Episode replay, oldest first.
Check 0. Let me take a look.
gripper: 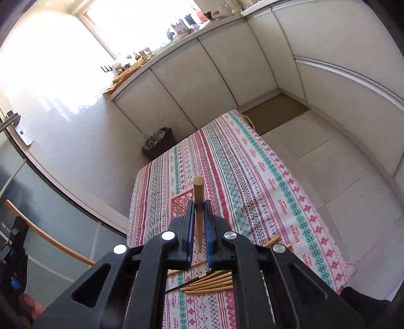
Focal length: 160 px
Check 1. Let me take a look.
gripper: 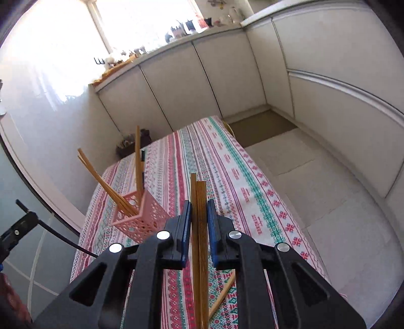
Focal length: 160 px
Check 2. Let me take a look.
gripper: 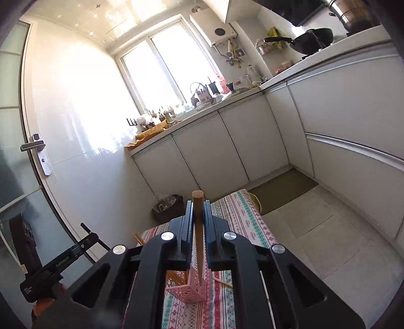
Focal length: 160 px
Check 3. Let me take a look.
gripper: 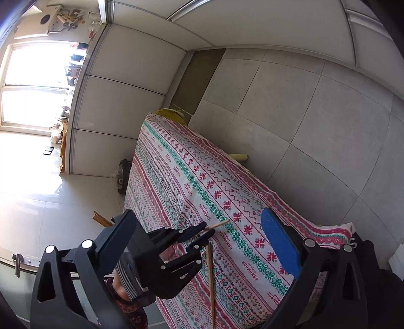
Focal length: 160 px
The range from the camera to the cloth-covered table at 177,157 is 16 inches.
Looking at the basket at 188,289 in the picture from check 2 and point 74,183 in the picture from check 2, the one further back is point 74,183 in the picture from check 2.
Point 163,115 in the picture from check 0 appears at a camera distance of 46 inches.
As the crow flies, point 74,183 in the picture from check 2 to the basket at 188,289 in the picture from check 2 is 28 inches.
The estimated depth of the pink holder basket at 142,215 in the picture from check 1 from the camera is 9 inches.
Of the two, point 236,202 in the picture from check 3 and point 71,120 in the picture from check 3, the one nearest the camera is point 236,202 in the picture from check 3.
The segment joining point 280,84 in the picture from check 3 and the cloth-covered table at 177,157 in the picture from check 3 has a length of 19 inches.
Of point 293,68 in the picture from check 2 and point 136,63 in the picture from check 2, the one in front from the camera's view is point 293,68 in the picture from check 2.
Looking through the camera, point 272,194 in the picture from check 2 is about 43 inches away.
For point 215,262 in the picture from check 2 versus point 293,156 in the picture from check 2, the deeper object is point 293,156 in the picture from check 2.
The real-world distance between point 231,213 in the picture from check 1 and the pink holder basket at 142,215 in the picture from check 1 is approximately 6 inches.
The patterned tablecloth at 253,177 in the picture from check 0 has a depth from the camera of 16 inches.
